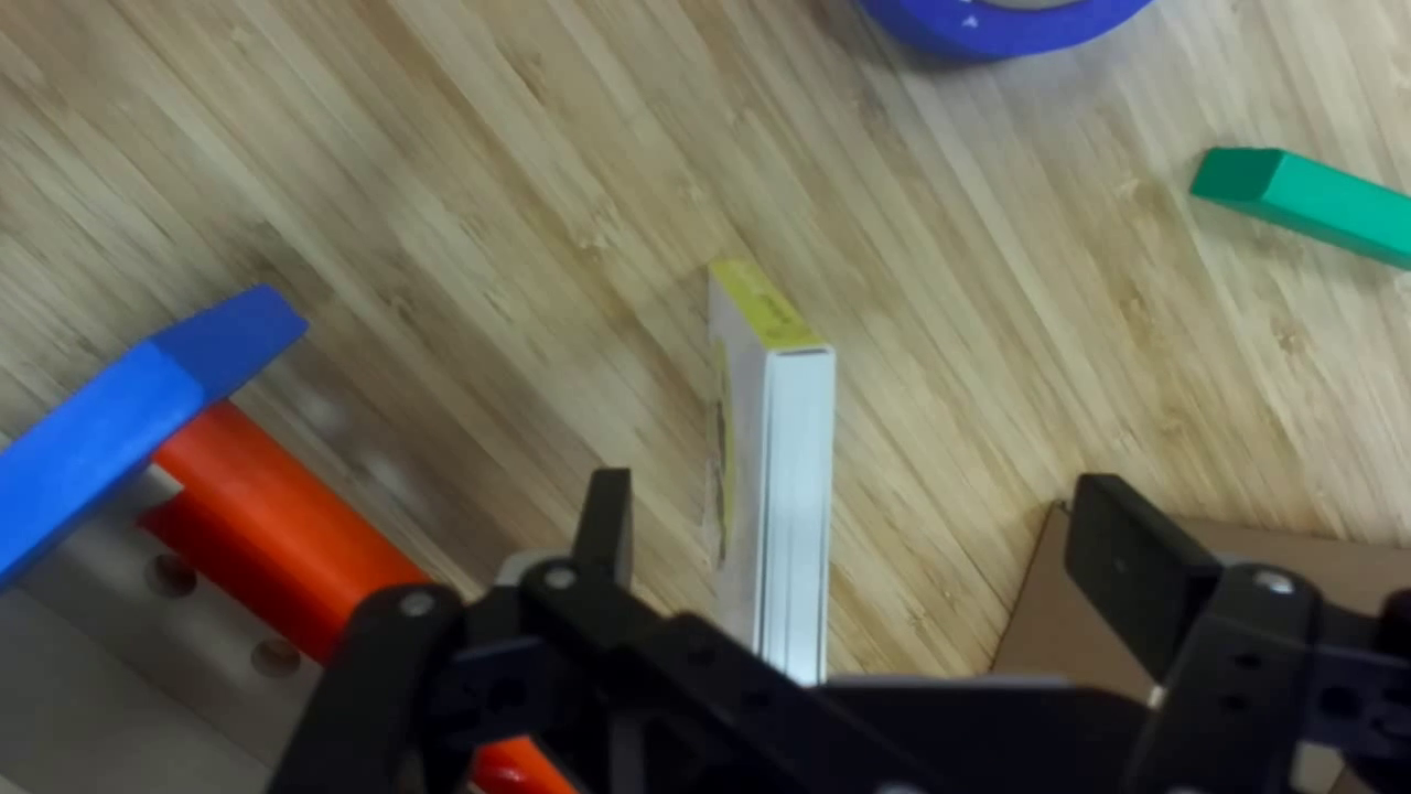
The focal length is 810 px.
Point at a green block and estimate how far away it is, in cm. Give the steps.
Pixel: (1266, 183)
Opposite edges: (1299, 231), (1323, 164)
Size in the image = sqrt((1323 - 1299)**2 + (231 - 164)**2) = 71 px
Actual size ~ 1.9 cm
Depth = focal length * actual size / size in the image = 810 * 1.9 / 71 = 21.7 cm
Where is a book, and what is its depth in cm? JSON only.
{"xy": [776, 362], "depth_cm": 14.4}
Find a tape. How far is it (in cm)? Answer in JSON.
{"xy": [977, 40], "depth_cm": 20.1}
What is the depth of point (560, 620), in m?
0.11
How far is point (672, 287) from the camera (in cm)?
24.0
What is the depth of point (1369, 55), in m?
0.24
